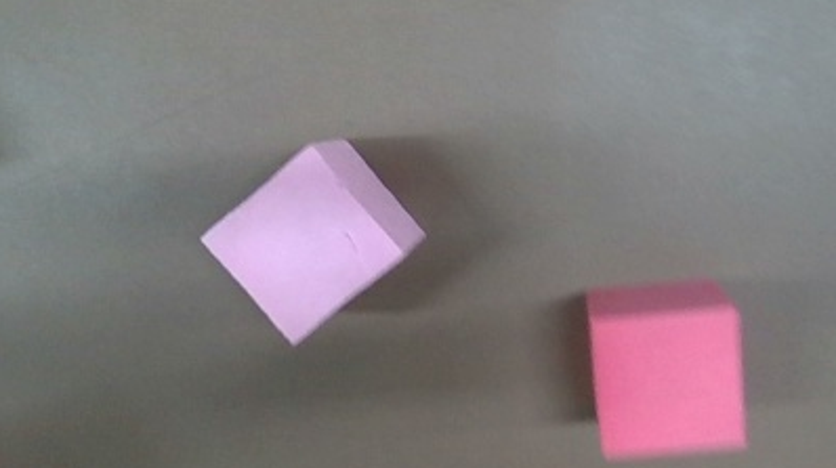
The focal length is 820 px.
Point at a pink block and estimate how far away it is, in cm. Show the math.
Pixel: (320, 229)
Edge pixels: (251, 292), (379, 180)
Size in pixels = √((379 - 251)² + (292 - 180)²) = 170 px
True size ≈ 7.5 cm
Depth = focal length · true size / size in pixels = 820 · 7.5 / 170 = 36.2 cm
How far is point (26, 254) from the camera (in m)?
0.41
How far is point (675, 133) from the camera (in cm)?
37.5
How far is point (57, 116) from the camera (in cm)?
39.4
